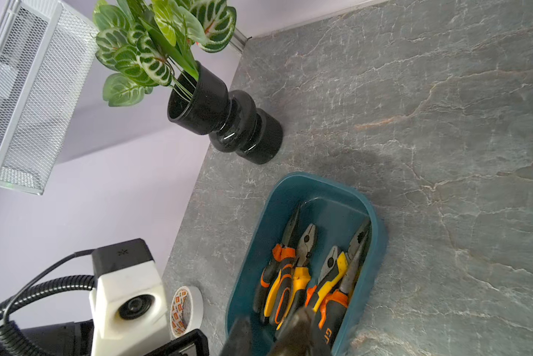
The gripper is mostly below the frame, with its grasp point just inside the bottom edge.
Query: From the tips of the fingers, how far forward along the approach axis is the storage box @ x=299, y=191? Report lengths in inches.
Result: Approximately 10.1 in.
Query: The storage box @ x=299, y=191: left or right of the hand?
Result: Right, I think.
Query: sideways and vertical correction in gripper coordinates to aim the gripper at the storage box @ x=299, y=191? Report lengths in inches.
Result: You'd move 1.4 in to the right and 2.7 in down.
